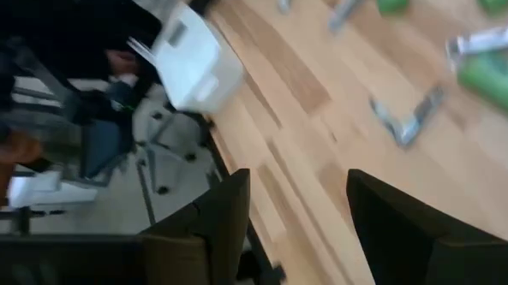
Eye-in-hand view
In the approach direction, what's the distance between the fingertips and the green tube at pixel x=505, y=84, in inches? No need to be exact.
Estimated 7 inches.

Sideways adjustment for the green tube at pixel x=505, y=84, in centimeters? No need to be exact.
Best guess: 22 centimeters to the right.

